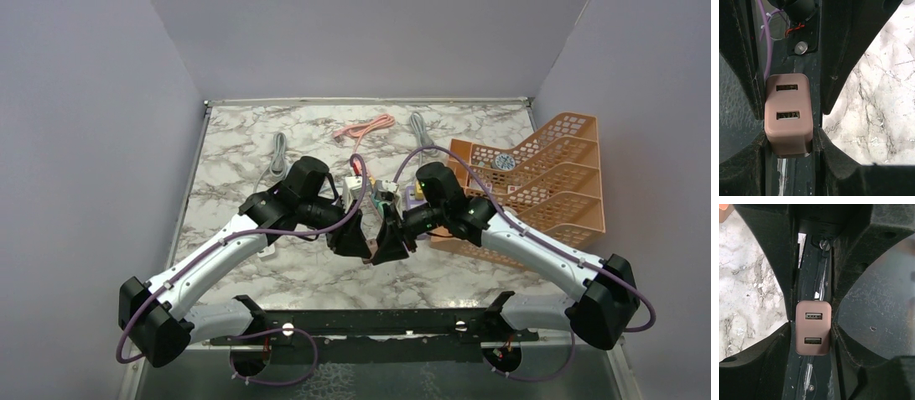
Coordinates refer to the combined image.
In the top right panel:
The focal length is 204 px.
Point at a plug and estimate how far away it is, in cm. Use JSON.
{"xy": [788, 114], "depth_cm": 11.1}
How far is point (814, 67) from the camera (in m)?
0.40
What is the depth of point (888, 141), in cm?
30.0
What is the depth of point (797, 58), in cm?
42.3
